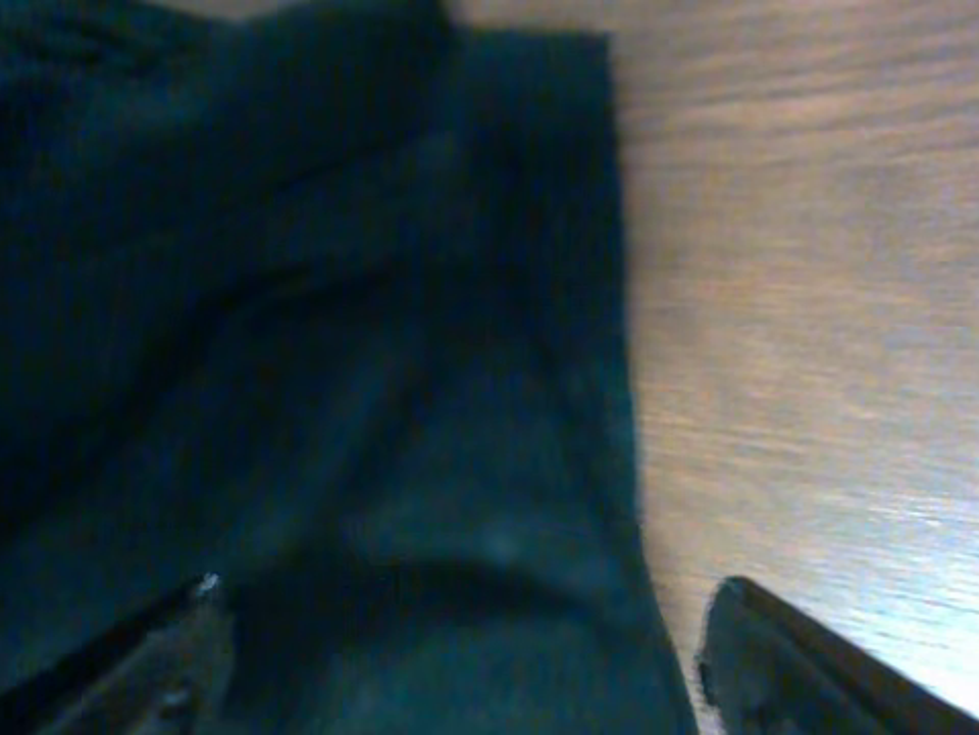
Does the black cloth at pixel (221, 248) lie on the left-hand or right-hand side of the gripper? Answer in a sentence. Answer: The lateral correction needed for the black cloth at pixel (221, 248) is to the left.
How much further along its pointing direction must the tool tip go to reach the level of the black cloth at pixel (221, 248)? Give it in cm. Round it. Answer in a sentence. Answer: To be level with the black cloth at pixel (221, 248), the gripper must still advance 13 centimetres.
